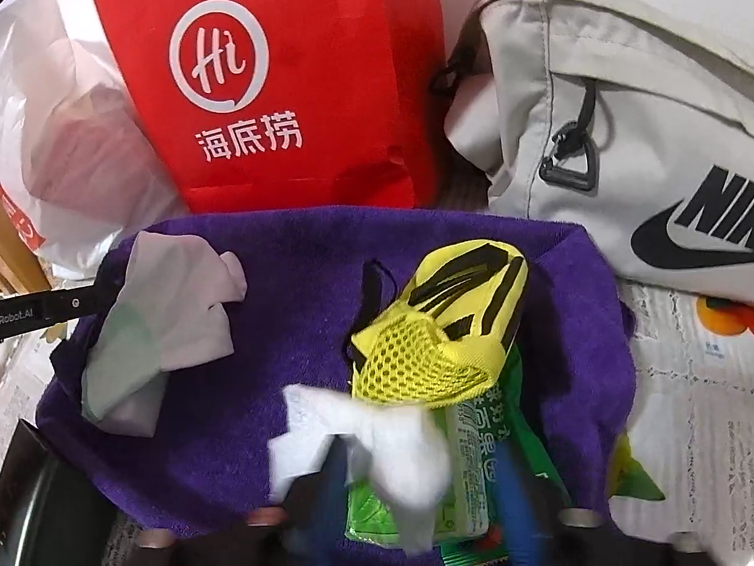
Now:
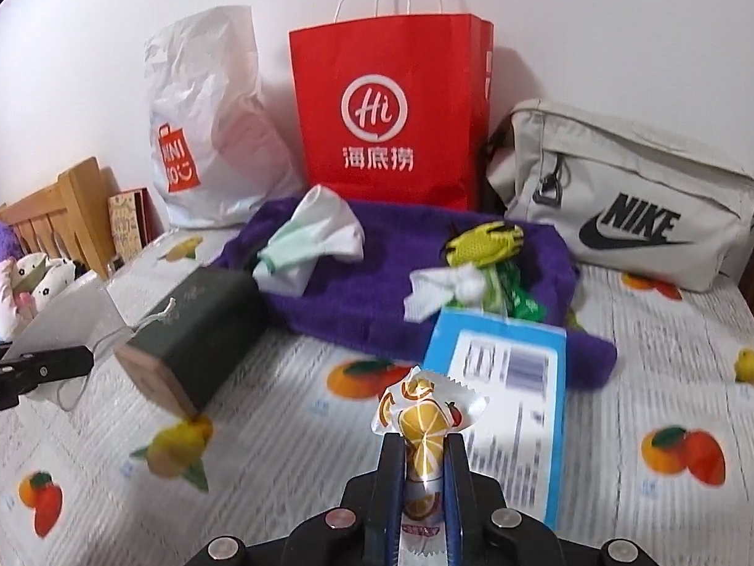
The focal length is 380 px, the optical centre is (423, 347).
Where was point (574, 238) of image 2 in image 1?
[622, 249]
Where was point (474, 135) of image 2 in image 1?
[409, 63]
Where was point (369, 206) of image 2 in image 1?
[252, 222]
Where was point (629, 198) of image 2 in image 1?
[730, 177]
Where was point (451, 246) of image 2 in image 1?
[358, 349]
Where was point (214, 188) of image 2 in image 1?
[62, 240]
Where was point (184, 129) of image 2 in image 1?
[1, 180]
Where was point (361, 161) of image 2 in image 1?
[225, 147]
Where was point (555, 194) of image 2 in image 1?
[586, 165]
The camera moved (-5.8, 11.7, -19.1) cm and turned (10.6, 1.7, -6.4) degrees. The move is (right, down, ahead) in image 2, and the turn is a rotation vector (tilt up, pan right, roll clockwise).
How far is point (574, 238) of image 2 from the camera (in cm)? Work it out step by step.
Match in image 1: (622, 249)
Lens distortion: too large to triangulate
Estimated depth ≈ 39.9 cm
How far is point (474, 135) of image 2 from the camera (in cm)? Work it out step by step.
Match in image 1: (409, 63)
Lens distortion: too large to triangulate
Estimated depth ≈ 39.1 cm
